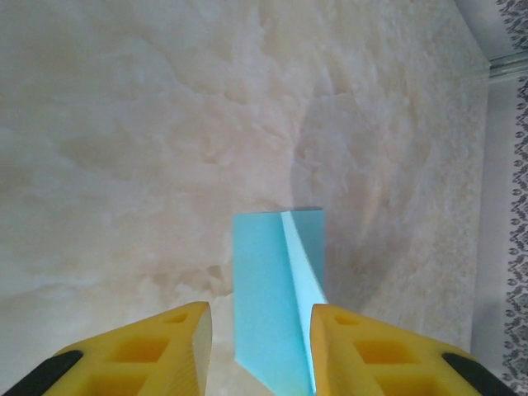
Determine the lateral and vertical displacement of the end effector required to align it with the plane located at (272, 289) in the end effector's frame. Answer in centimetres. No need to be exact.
The gripper should go 1 centimetre to the right and 9 centimetres down.

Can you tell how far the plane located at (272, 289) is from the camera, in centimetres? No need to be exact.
Around 24 centimetres.

